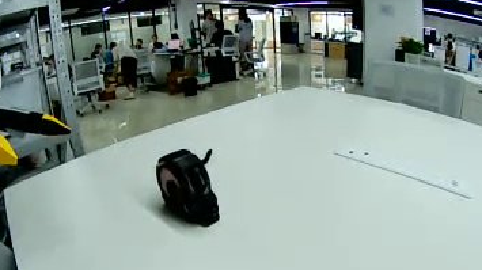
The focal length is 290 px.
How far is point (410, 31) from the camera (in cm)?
375.9
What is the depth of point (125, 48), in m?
4.885
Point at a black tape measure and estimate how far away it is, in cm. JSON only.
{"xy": [182, 175], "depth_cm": 36.5}
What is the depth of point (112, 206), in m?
0.436
